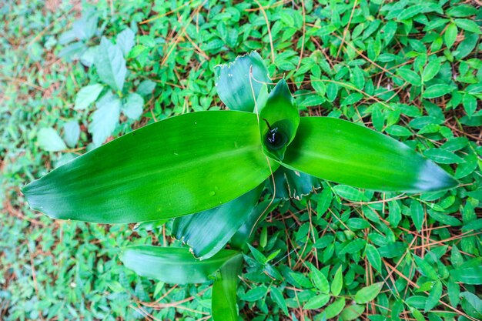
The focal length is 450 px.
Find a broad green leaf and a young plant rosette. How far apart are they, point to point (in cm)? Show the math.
Broad green leaf: at (157, 171), depth ~ 47.2 cm
Young plant rosette: at (223, 178), depth ~ 49.3 cm
Difference across the image ~ 6.9 cm
Depth difference = 49.3 - 47.2 = 2.1 cm
Straight-line distance = sqrt(difference across the image**2 + depth difference**2) = sqrt(6.9**2 + 2.1**2) = 7.2 cm
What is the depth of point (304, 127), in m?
0.50
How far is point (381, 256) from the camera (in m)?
0.61
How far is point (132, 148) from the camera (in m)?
0.46
